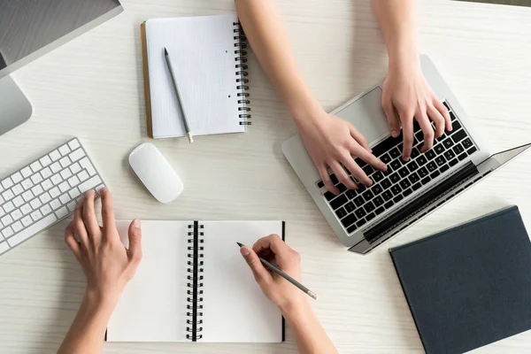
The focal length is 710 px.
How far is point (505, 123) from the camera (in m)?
1.30
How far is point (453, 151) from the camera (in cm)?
126.9
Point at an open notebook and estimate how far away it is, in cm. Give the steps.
Pixel: (196, 286)
Opposite edges: (122, 296), (253, 280)
Apparent size = sqrt((253 - 122)**2 + (296 - 280)**2) = 132 px
Actual size ~ 23.2 cm
Distance from the camera = focal length * actual size / apparent size = 710 * 23.2 / 132 = 124.8 cm
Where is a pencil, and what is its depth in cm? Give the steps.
Pixel: (178, 96)
Opposite edges: (165, 47), (191, 142)
Apparent size = sqrt((191 - 165)**2 + (142 - 47)**2) = 98 px
Actual size ~ 17.6 cm
Distance from the camera = focal length * actual size / apparent size = 710 * 17.6 / 98 = 127.5 cm
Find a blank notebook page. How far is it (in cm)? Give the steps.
Pixel: (194, 75)
Opposite edges: (189, 17), (198, 134)
Apparent size = sqrt((198 - 189)**2 + (134 - 17)**2) = 117 px
Actual size ~ 21.1 cm
Distance from the camera = focal length * actual size / apparent size = 710 * 21.1 / 117 = 128.0 cm
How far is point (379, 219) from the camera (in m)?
1.25
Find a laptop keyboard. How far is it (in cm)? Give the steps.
Pixel: (398, 174)
Opposite edges: (334, 211), (465, 132)
Apparent size = sqrt((465 - 334)**2 + (211 - 132)**2) = 153 px
Actual size ~ 27.1 cm
Distance from the camera = focal length * actual size / apparent size = 710 * 27.1 / 153 = 125.8 cm
